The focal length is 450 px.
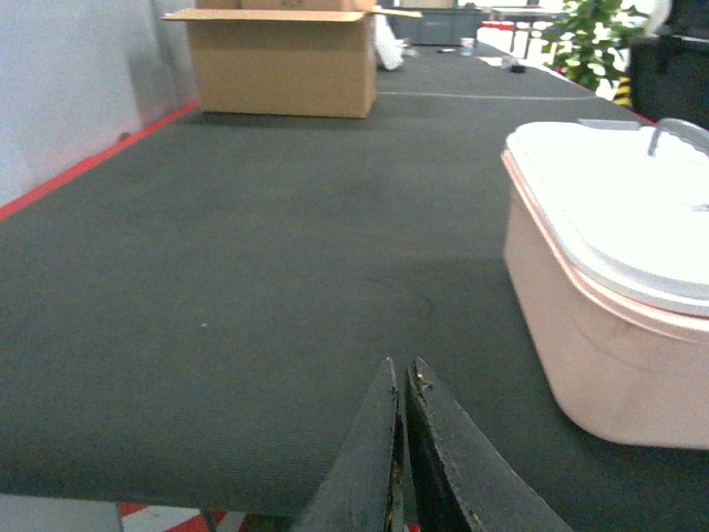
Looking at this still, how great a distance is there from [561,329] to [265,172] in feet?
2.141

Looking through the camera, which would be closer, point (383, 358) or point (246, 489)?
point (246, 489)

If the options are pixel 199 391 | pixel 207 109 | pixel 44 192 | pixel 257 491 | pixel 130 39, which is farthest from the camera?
pixel 207 109

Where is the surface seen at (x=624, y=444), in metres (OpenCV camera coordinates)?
(0.200, 0.130, 0.347)

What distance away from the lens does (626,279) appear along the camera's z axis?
26.1 centimetres

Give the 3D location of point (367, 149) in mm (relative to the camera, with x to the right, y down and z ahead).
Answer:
(4, -280, 976)

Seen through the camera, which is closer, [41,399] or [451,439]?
[451,439]

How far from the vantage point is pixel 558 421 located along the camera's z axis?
0.364 m

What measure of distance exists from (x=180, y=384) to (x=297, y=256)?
236 mm

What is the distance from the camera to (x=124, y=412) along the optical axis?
0.374 metres

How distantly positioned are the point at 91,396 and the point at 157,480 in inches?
3.98

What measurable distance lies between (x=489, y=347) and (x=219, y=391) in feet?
0.831

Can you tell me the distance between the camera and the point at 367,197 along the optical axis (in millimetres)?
749

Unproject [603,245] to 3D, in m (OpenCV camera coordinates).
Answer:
(0.147, -0.020, 0.278)

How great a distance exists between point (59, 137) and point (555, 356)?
3.071ft

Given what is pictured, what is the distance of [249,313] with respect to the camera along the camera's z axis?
0.482 m

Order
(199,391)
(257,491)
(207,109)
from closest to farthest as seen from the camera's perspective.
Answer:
1. (257,491)
2. (199,391)
3. (207,109)

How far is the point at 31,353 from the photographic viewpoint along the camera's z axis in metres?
0.429

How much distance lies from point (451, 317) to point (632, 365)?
0.693 ft

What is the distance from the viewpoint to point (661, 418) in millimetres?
305

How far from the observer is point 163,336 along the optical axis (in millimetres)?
451

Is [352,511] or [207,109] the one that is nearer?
[352,511]

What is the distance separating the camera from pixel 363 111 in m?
1.178
